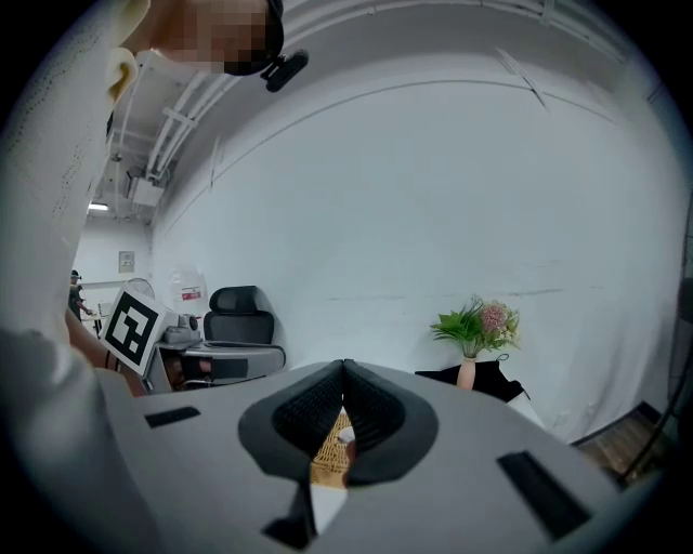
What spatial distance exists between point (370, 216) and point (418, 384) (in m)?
0.632

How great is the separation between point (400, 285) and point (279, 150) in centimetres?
102.3

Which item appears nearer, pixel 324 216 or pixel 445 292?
pixel 445 292

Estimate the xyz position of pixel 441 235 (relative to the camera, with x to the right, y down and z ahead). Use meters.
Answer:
(0.343, -0.160, 0.530)

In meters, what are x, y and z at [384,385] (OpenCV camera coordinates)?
(0.020, 0.055, 0.074)

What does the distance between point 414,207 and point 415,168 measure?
0.561 ft

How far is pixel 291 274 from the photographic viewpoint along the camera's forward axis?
30.55 inches

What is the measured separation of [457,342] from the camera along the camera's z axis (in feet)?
1.693

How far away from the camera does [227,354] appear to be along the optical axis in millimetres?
132

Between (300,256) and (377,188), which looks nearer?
(377,188)

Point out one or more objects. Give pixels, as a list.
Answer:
- small wall sign (127, 260)

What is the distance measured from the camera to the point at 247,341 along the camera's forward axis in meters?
0.782

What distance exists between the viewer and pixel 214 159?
1.129 metres

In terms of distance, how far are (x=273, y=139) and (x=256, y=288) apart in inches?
38.41

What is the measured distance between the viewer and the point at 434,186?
20.72 inches

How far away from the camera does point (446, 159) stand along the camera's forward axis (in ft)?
1.634

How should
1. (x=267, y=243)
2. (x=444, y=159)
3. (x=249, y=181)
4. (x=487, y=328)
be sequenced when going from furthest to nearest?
1. (x=249, y=181)
2. (x=267, y=243)
3. (x=444, y=159)
4. (x=487, y=328)

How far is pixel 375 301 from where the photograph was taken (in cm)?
63.0
